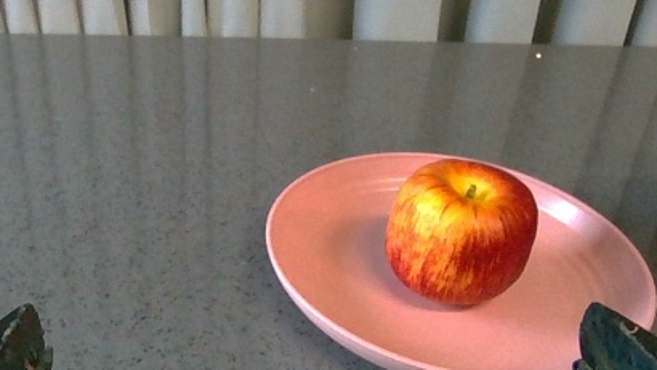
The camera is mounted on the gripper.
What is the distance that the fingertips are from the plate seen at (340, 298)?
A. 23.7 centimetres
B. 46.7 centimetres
A
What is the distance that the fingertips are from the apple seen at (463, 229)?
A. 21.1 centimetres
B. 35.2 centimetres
A
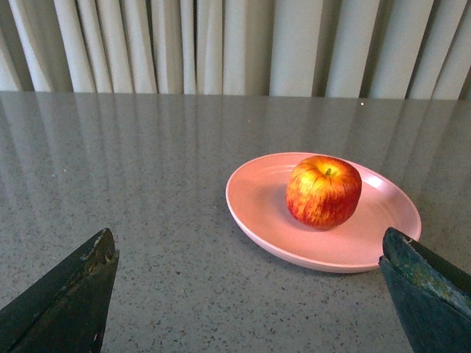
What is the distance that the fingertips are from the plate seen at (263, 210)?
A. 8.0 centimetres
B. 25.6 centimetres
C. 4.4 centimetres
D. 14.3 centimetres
B
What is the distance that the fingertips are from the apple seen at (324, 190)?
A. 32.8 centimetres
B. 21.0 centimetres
B
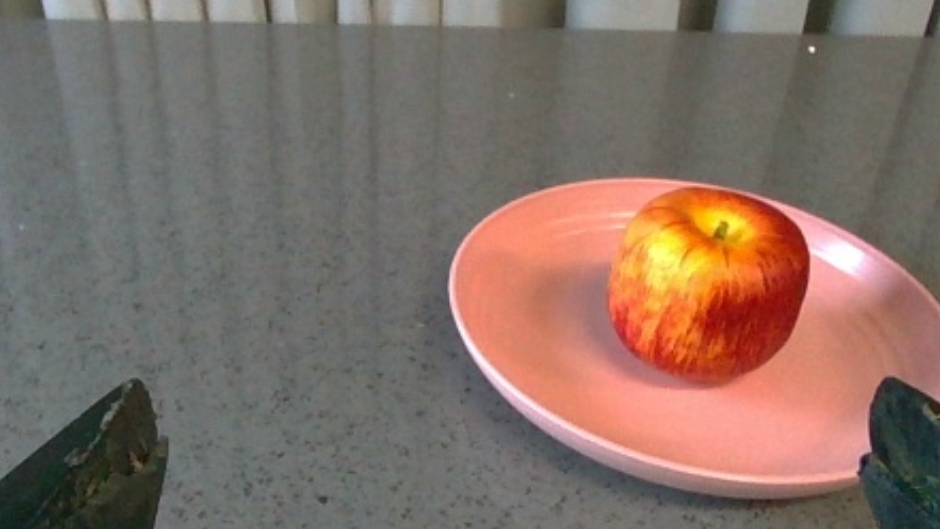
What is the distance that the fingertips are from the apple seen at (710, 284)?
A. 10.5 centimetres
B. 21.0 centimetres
B
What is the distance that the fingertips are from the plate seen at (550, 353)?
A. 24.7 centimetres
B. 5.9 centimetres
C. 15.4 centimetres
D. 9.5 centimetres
A
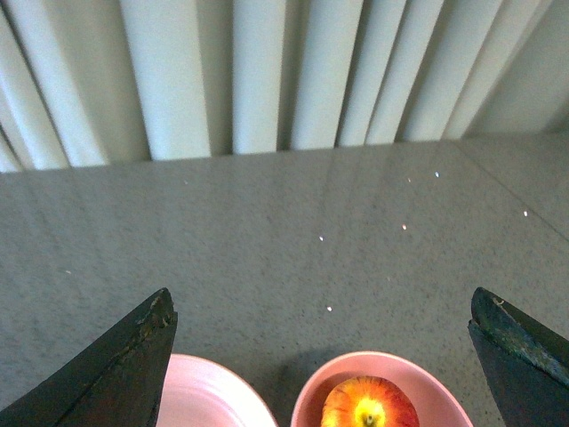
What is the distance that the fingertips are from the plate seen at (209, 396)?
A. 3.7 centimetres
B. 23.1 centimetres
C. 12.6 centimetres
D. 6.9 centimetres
B
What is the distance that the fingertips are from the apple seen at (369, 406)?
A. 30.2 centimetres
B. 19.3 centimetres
B
